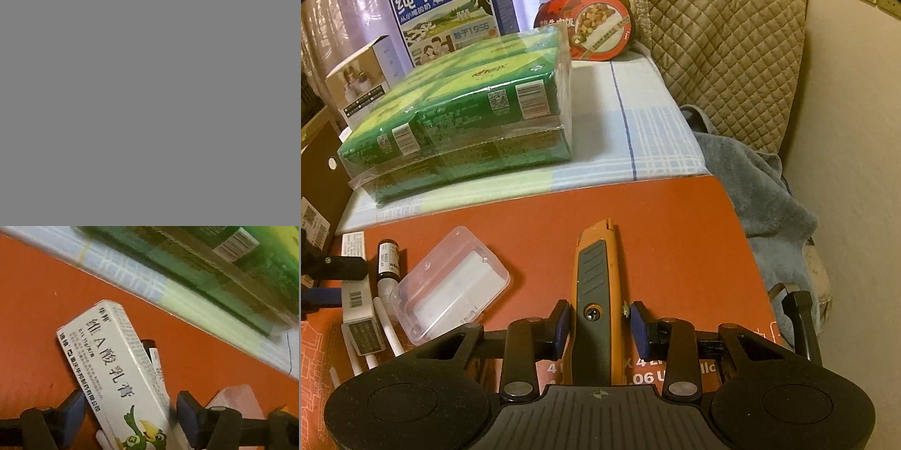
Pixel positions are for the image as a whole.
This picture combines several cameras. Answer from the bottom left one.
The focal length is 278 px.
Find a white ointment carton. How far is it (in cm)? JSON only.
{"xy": [121, 378], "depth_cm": 14.7}
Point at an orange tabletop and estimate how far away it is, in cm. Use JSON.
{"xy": [0, 330], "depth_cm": 16.0}
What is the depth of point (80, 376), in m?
0.16
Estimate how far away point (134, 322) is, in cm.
21.9
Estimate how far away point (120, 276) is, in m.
0.22
